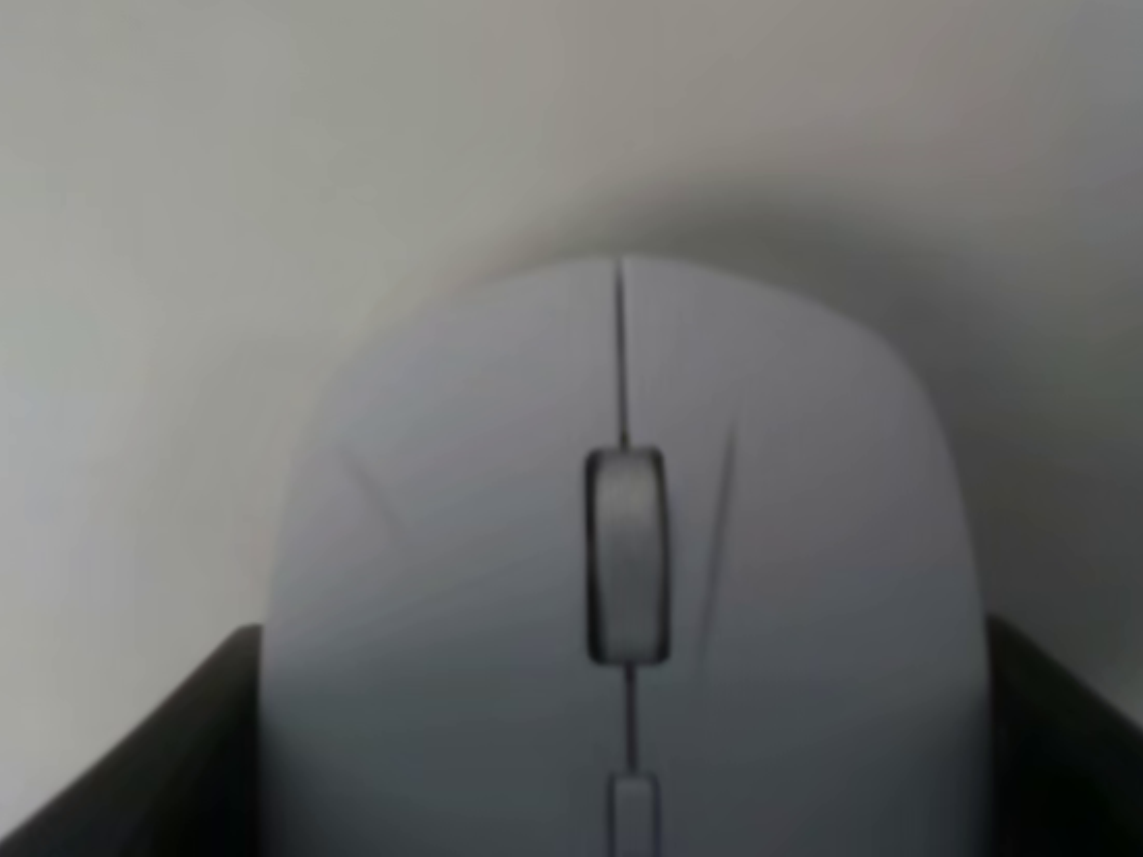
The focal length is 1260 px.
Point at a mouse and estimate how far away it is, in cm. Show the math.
Position in the image: (627, 592)
Edge pixels: (276, 556), (971, 556)
Apparent size = 971 - 276 = 695 px
Real size: about 5.4 cm
Distance from the camera = focal length * real size / apparent size = 1260 * 5.4 / 695 = 9.8 cm
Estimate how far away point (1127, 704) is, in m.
0.133
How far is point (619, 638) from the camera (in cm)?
9.2
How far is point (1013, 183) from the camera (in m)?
0.121
